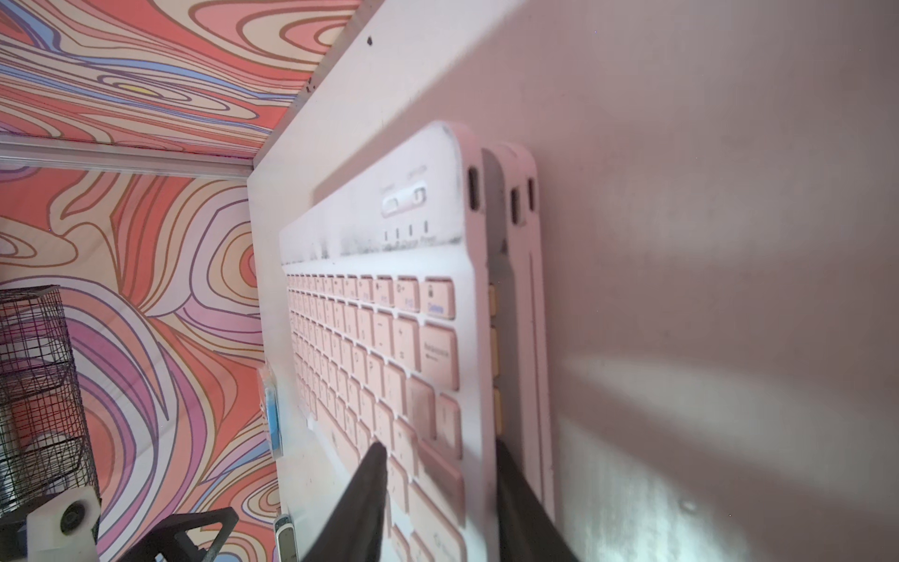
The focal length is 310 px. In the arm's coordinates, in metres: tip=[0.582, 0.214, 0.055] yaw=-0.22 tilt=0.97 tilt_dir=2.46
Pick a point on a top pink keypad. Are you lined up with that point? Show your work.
Top pink keypad: at (389, 350)
Going straight down, the gripper lands at: (436, 460)
Gap right in the image ≈ -0.027 m
Gap up in the image ≈ 0.026 m
Image right, in the arm's axes = (cos(yaw), sin(yaw)) = (cos(-0.22), sin(-0.22)) = (0.976, -0.218)
Image up, in the arm's axes = (-sin(yaw), cos(yaw)) = (0.218, 0.976)
Move = gap right × image right + gap up × image up = -0.027 × (0.976, -0.218) + 0.026 × (0.218, 0.976) = (-0.021, 0.031) m
Target = tip + move = (0.582, 0.214) + (-0.021, 0.031) = (0.561, 0.245) m
Distance to move = √((-0.021)² + 0.031²) = 0.037 m
Lined up (within 0.02 m)? 0.037 ≥ 0.02, so no
